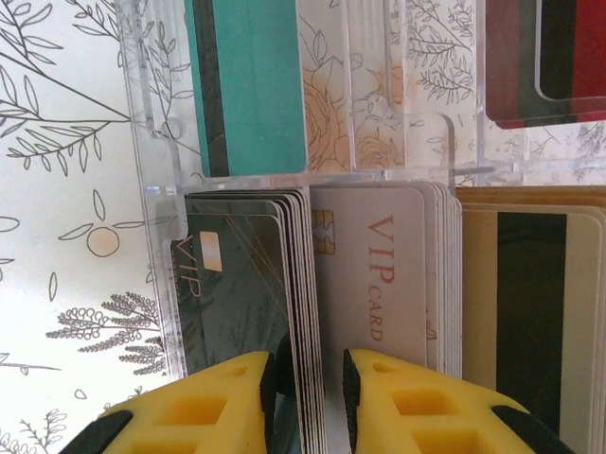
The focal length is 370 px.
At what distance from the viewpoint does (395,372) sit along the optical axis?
2.99 inches

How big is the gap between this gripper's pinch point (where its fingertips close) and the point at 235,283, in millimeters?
29

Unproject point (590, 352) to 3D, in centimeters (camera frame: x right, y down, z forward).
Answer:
(5.6, 2.5, 7.2)

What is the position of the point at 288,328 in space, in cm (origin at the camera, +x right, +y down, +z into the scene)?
(-0.4, 2.4, 8.7)

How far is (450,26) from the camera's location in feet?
0.588

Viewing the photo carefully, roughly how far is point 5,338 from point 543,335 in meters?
0.139

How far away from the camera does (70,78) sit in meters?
0.106

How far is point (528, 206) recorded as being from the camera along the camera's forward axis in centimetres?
7.5

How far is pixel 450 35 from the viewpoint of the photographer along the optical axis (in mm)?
180

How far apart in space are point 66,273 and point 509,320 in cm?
12.1

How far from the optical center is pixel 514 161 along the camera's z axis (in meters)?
0.216

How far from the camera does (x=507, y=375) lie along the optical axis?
83mm

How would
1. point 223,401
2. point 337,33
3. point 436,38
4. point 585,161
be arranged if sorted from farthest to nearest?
1. point 585,161
2. point 436,38
3. point 337,33
4. point 223,401

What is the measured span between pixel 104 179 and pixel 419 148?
13.5cm

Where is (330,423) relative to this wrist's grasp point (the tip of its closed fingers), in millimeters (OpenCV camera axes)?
(5, 16, 4)

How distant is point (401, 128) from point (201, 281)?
0.115 meters

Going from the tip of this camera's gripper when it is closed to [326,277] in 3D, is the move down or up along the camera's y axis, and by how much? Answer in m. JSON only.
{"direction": "up", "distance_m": 0.023}

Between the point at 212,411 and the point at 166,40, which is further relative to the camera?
the point at 166,40

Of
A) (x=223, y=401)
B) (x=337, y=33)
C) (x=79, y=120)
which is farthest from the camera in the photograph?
(x=337, y=33)

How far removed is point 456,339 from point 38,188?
0.118m

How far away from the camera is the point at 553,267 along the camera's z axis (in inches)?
2.89

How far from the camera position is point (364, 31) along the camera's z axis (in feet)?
0.506

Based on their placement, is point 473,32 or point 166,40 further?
point 473,32

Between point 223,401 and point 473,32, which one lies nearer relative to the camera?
point 223,401

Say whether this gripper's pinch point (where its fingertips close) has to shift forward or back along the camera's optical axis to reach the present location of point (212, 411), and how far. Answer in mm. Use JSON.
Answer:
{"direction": "back", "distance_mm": 23}

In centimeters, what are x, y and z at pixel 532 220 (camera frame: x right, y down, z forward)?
(4.6, -0.1, 7.4)
